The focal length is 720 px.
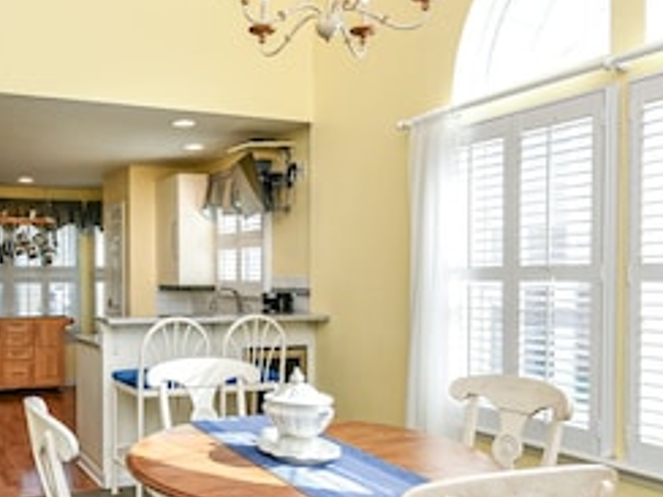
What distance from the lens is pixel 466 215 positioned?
3618mm

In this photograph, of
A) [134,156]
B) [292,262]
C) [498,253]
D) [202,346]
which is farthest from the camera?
[134,156]

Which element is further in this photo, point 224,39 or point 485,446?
point 224,39

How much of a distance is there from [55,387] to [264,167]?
13.0 feet

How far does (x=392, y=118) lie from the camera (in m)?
4.05

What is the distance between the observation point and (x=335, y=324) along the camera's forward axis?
4.54m

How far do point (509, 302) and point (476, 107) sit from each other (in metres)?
0.90

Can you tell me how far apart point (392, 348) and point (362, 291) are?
1.29 feet

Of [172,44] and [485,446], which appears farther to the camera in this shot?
[172,44]

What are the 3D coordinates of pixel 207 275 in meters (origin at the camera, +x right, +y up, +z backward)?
(-1.09, -0.22, -6.01)

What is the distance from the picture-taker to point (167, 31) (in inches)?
167

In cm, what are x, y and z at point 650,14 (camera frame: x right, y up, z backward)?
(112, 86, -289)

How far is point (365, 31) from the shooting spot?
230 cm

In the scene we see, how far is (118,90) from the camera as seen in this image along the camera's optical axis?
4.07m

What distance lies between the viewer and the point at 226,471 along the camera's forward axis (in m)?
2.03

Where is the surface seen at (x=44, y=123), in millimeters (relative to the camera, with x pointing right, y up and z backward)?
(-1961, 852, -4564)

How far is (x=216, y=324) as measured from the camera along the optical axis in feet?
14.0

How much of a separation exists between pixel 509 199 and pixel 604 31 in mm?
784

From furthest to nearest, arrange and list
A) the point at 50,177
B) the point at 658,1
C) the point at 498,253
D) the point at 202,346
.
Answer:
the point at 50,177 > the point at 202,346 > the point at 498,253 > the point at 658,1

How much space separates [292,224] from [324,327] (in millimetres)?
856

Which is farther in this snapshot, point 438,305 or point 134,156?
point 134,156

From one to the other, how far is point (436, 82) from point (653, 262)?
1.40m

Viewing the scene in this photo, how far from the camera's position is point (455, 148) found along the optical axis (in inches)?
142
